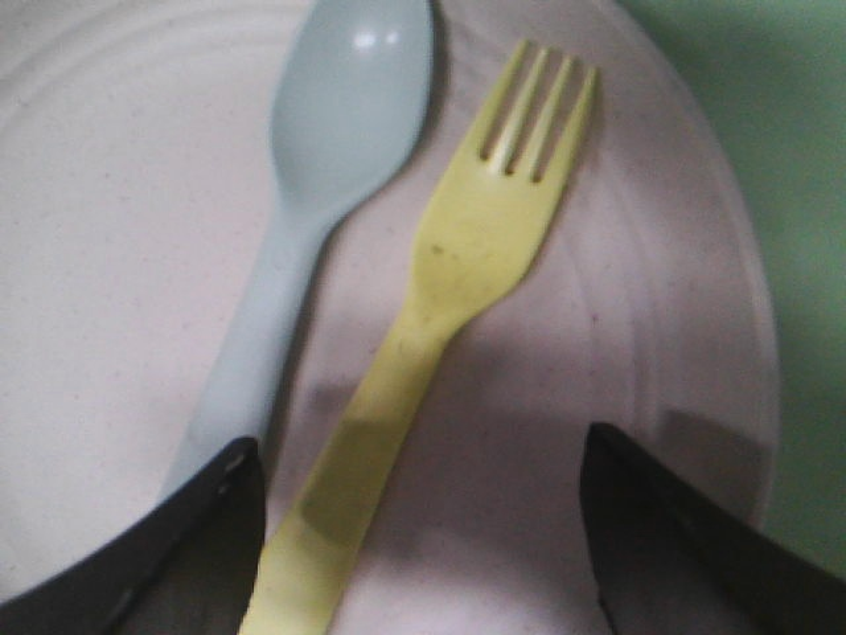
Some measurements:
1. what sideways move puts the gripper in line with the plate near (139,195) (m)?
left: 0.066
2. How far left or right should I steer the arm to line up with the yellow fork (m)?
right: 0.012
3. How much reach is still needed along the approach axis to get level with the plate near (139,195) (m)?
0.048
